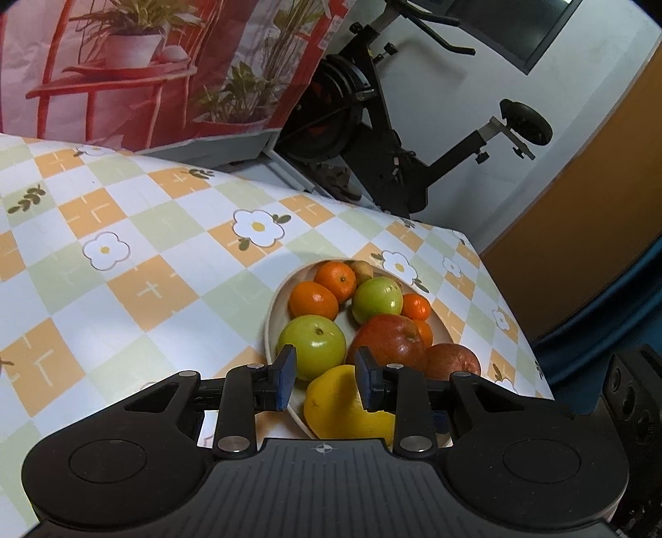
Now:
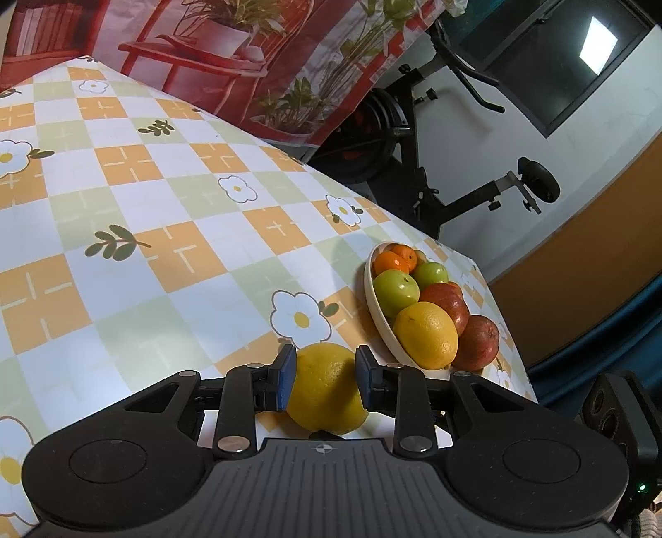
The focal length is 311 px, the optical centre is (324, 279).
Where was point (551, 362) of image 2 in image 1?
[569, 326]
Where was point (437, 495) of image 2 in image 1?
on the gripper
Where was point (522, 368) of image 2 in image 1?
[529, 358]
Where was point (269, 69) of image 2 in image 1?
[198, 64]
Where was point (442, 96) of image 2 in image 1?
[405, 48]
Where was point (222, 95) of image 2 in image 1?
[153, 106]
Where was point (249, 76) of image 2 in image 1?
[177, 77]
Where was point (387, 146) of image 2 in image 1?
[353, 113]
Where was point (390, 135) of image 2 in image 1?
[354, 101]
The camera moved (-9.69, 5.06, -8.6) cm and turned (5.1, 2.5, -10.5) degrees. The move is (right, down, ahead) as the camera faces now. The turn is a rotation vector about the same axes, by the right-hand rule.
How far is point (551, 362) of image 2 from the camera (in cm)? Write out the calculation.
Match in image 1: (569, 326)
Lens distortion: too large to triangulate
Estimated depth ≈ 76.4 cm
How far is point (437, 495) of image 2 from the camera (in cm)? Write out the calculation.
Match in image 1: it moves with the camera, so can't triangulate
Estimated depth ≈ 4.4 cm
